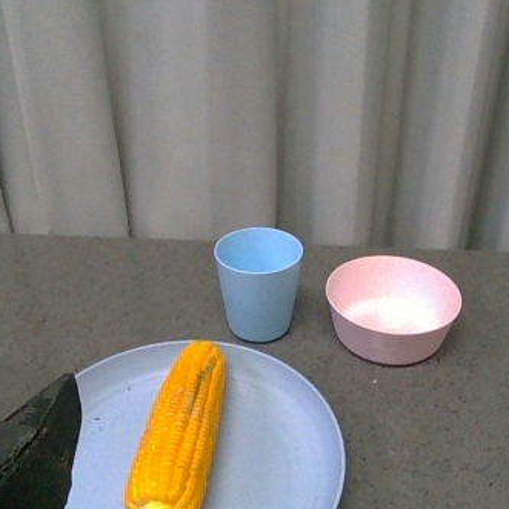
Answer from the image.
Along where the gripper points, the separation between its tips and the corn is 180 millimetres.
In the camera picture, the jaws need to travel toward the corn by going down.
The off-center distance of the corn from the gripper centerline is 69 millimetres left.
